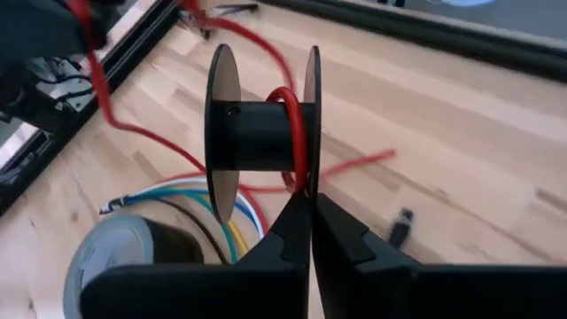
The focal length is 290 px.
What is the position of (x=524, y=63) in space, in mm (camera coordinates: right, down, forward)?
(220, -85, 257)

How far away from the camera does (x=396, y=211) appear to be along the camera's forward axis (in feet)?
0.836

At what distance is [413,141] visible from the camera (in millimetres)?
276

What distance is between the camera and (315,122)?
9.9 cm

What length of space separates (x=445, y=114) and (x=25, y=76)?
57.2cm

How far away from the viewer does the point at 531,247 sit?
0.687 feet

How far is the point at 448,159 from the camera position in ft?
0.841

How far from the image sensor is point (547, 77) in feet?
0.829

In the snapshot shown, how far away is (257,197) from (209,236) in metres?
0.068

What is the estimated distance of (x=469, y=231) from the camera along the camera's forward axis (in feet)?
0.747

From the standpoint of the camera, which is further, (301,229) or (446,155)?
(446,155)

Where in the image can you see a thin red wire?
[297,127]

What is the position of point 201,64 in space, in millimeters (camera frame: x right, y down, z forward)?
(-128, -148, 455)

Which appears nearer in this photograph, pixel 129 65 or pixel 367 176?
pixel 367 176

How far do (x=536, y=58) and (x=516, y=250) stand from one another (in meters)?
0.167

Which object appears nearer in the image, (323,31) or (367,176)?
(367,176)

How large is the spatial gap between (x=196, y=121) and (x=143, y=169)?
3.92 inches

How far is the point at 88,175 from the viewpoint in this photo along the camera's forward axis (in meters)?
0.444

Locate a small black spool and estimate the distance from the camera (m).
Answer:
(258, 136), 0.110 m
